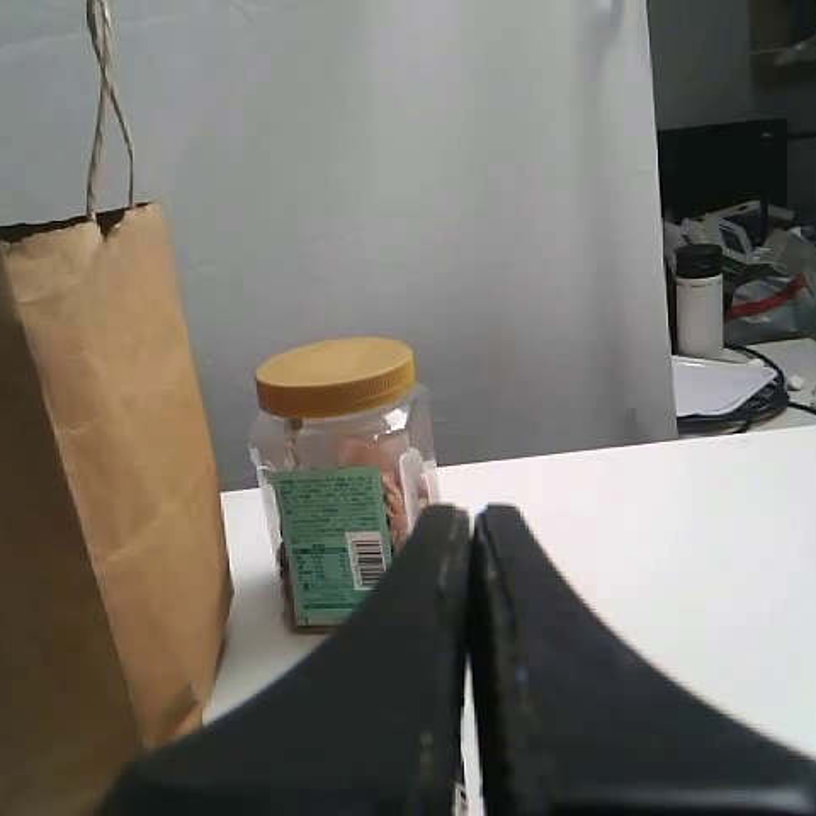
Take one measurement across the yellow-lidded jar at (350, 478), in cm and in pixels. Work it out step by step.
True size ≈ 10.4 cm
Opposite edges: (264, 498), (435, 459)
Size in the image = √((435 - 264)² + (498 - 459)²) = 175 px
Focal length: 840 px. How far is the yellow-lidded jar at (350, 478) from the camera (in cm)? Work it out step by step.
Distance from the camera = focal length × true size / size in the image = 840 × 10.4 / 175 = 49.9 cm
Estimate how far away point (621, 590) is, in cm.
51.1
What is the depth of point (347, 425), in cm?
46.2
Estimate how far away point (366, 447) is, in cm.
46.7
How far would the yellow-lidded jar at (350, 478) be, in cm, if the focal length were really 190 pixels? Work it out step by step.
Distance from the camera = focal length × true size / size in the image = 190 × 10.4 / 175 = 11.3 cm
